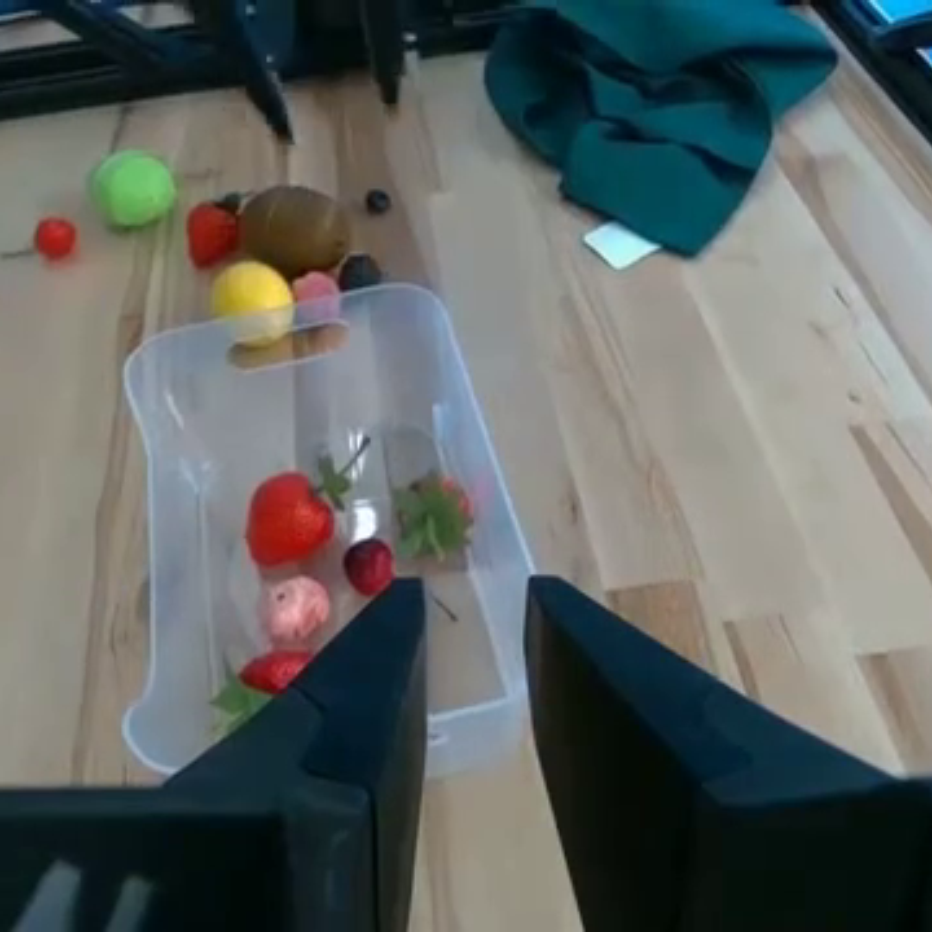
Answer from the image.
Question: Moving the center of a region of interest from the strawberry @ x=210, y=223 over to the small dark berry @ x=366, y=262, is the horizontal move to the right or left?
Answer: right

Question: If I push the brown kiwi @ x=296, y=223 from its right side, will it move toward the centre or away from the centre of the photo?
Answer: away from the centre

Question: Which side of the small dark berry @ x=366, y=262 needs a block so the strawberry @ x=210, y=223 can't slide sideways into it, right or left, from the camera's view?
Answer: left

